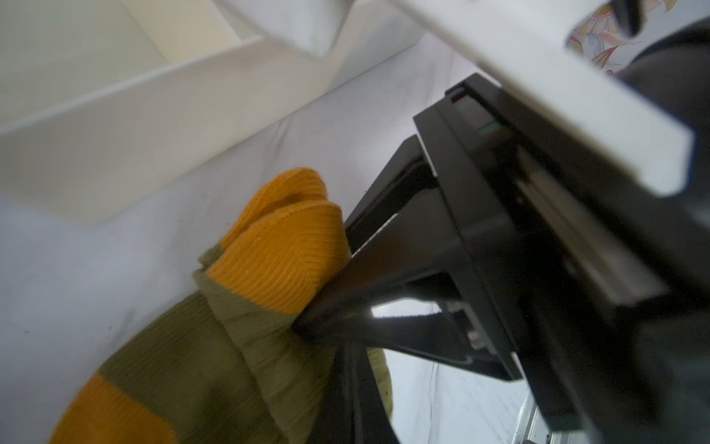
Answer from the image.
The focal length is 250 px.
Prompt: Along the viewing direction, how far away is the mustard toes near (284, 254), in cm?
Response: 8.1 centimeters.

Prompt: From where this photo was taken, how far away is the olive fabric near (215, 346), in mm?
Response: 107 millimeters.

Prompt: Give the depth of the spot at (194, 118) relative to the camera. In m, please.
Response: 0.089 meters.

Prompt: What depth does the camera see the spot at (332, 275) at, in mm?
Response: 93 millimeters.

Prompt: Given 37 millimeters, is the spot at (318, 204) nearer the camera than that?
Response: Nope.

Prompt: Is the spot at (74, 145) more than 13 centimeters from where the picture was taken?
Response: Nope.

